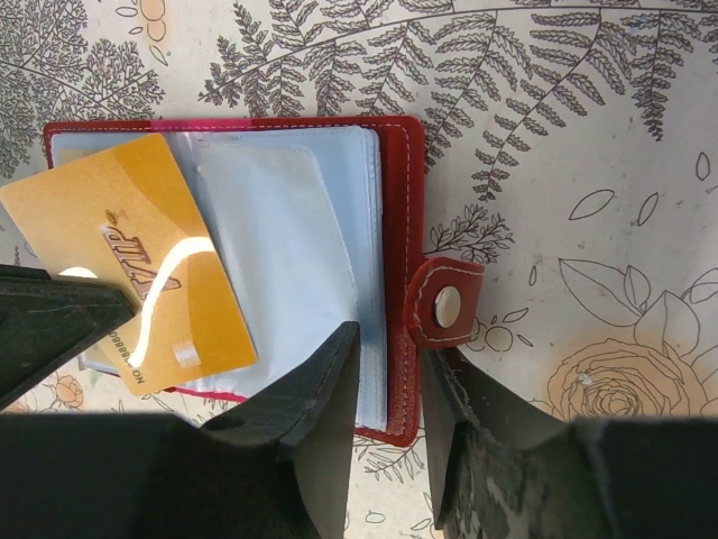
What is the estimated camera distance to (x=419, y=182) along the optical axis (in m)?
0.139

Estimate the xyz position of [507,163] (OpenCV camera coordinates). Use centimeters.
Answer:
(4.1, -2.9, 13.1)

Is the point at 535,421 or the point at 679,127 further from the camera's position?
the point at 679,127

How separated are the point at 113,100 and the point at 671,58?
0.183 metres

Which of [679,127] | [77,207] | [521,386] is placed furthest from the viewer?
[77,207]

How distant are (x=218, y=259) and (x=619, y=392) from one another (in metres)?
0.133

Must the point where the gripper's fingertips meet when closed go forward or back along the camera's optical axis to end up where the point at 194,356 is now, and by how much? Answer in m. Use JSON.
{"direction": "forward", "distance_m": 0.032}

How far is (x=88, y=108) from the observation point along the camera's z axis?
0.193 m

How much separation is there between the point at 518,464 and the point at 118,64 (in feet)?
0.641

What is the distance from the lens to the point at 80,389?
23.5 cm

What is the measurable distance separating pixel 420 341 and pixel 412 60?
7.9 cm

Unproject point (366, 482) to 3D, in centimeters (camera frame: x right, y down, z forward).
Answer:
(0.3, 7.7, 17.5)

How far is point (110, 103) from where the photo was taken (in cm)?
18.8

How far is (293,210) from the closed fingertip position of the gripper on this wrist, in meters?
0.048

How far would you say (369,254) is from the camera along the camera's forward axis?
0.467ft

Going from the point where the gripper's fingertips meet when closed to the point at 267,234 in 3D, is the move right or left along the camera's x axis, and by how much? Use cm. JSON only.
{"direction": "left", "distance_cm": 3.8}

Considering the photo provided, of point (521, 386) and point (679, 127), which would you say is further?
point (521, 386)

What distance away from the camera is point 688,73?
0.109 m

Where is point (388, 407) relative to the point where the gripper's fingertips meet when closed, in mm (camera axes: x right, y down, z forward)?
(0, 24, 7)

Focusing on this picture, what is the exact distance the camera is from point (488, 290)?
14.1 cm

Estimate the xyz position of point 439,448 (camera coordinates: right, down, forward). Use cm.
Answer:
(1.6, 3.5, 9.5)

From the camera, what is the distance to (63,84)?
0.196m

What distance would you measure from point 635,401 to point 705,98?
8.0cm

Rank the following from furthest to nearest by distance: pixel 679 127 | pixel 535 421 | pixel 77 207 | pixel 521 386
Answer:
pixel 77 207
pixel 521 386
pixel 679 127
pixel 535 421

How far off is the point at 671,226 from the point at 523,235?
0.120ft

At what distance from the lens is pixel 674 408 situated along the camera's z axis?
0.125 meters

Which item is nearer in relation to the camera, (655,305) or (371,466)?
(655,305)
